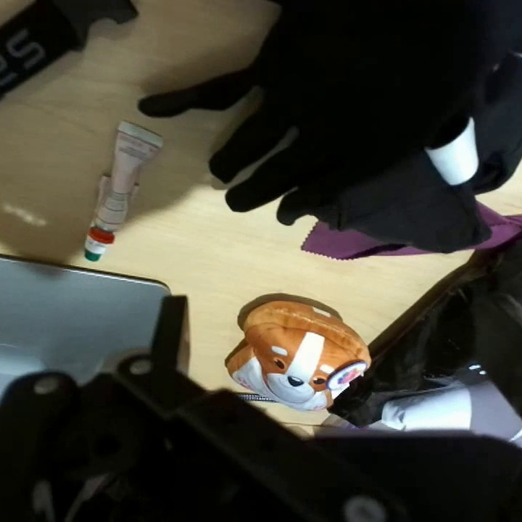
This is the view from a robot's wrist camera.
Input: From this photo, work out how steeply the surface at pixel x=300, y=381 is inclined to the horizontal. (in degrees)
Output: 14 deg
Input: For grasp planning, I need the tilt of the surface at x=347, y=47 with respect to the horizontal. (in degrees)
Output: 41 deg
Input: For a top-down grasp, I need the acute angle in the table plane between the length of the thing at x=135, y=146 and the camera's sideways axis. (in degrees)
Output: 56 deg
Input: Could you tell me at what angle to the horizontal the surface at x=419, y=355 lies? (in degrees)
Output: 21 deg
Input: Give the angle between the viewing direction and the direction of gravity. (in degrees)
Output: 45 deg
